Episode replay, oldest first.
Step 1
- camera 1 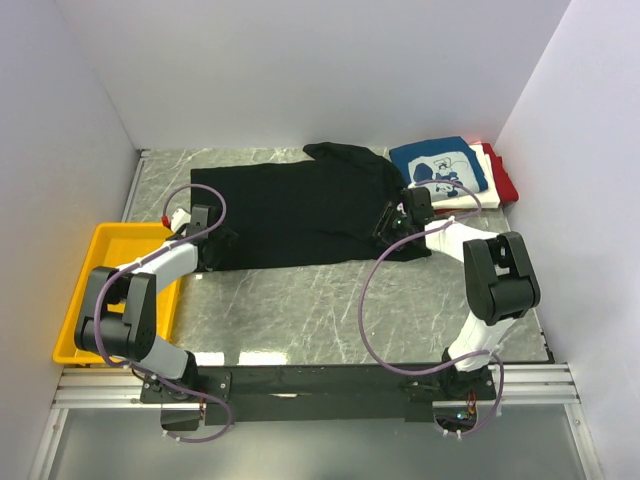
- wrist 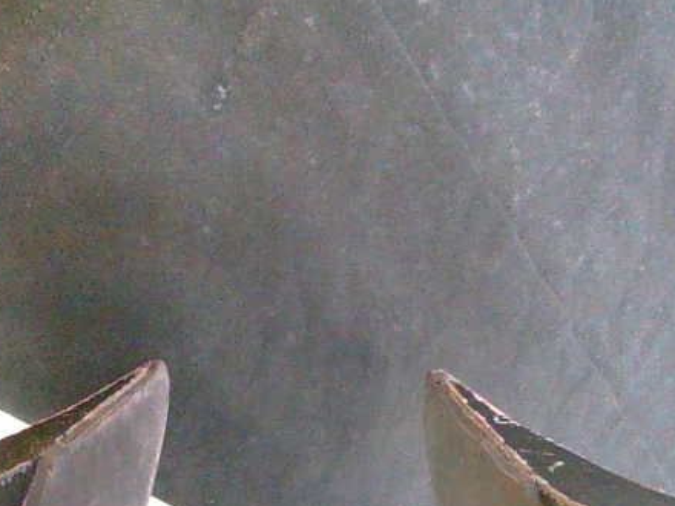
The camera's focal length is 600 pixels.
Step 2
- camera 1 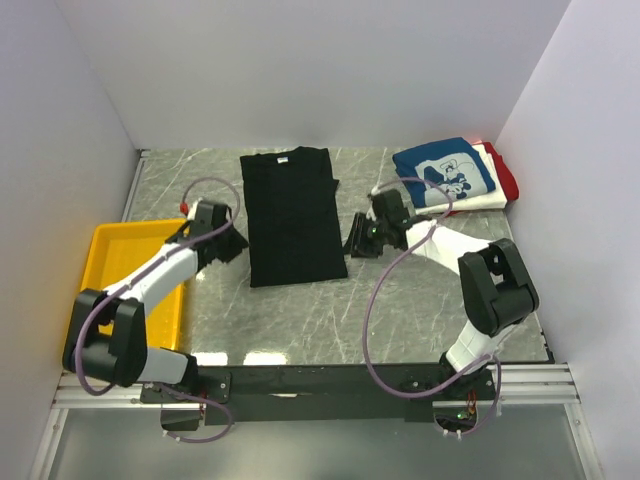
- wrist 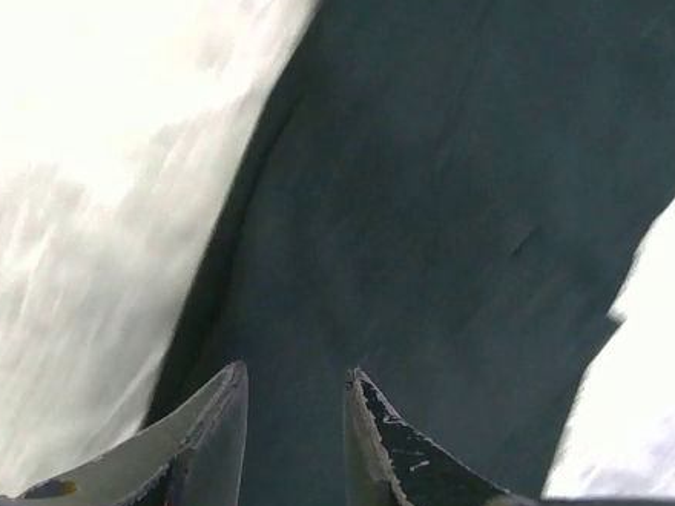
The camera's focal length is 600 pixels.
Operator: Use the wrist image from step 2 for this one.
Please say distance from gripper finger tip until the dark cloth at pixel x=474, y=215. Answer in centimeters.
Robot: 17.6 cm.
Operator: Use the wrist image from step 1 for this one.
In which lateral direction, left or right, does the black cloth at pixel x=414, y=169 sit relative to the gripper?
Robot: Right.
